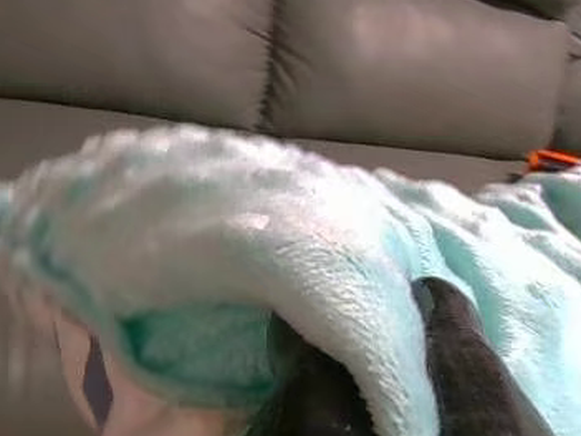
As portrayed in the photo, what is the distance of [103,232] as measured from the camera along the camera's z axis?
11.7 cm

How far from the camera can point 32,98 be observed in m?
0.984

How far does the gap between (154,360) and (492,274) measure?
62mm

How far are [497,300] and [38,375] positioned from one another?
56.0cm

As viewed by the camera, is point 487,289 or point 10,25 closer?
point 487,289

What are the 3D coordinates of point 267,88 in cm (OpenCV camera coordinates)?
(-3.5, -20.5, 110.7)

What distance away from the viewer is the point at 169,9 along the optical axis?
1.017 metres

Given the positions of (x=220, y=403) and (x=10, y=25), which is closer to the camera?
(x=220, y=403)

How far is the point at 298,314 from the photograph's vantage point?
2.80 inches

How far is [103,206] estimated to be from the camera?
122mm

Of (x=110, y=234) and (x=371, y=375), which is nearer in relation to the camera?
(x=371, y=375)

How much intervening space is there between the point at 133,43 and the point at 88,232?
93.2 cm

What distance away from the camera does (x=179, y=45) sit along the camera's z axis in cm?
102.6

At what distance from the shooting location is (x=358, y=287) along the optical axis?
7.0 centimetres

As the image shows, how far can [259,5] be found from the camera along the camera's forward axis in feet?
3.560

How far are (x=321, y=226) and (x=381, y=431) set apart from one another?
0.029 meters

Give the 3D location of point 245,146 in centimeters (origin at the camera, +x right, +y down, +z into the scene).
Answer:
(-0.8, -1.3, 12.8)

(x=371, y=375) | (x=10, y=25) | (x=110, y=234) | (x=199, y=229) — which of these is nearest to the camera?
(x=371, y=375)

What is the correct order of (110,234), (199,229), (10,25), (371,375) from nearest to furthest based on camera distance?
(371,375) → (199,229) → (110,234) → (10,25)

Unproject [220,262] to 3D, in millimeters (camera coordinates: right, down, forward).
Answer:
(-9, 6, 87)

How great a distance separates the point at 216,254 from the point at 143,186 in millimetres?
35

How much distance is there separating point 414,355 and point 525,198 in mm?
113

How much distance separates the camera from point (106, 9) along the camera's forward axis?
98.7 centimetres
